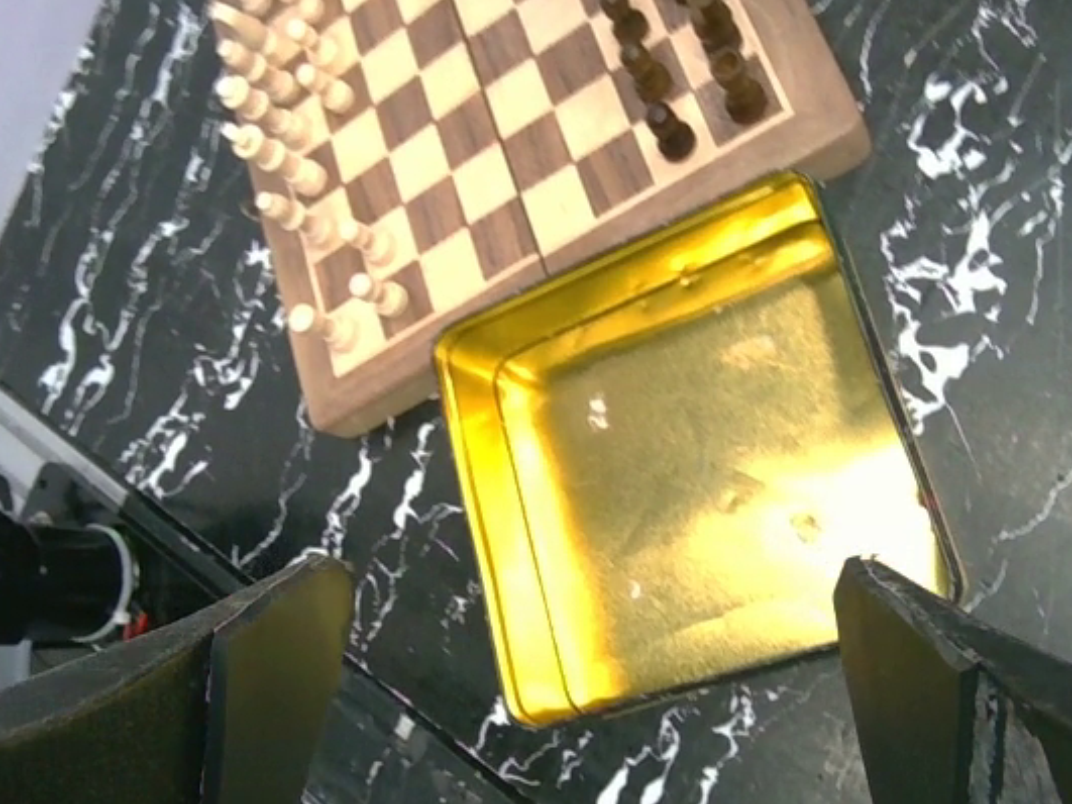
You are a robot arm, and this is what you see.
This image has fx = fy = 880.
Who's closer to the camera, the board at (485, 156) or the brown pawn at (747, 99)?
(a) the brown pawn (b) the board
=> (a)
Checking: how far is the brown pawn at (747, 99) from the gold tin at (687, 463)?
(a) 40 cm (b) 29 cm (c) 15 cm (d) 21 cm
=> (c)
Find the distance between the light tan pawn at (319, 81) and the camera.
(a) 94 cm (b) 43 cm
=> (b)
